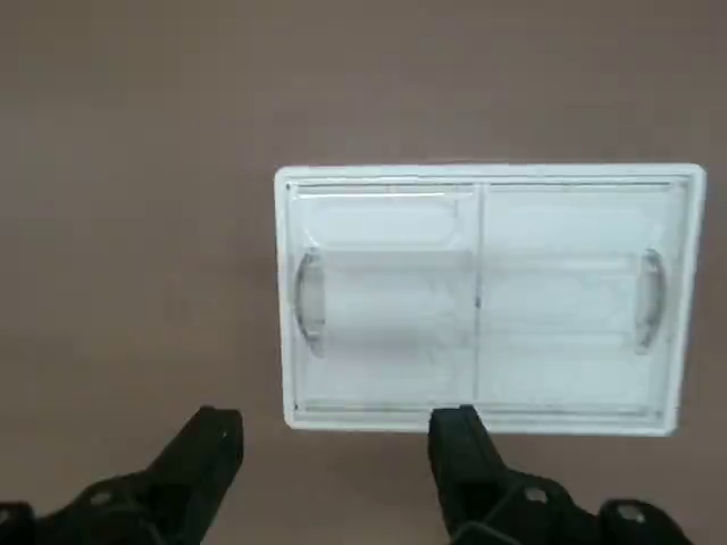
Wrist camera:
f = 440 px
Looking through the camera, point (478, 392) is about 47.3 centimeters away.
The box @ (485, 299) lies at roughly 45.6 centimeters from the camera.
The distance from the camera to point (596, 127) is 43.4 centimeters.
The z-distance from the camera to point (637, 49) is 42.1 centimeters.
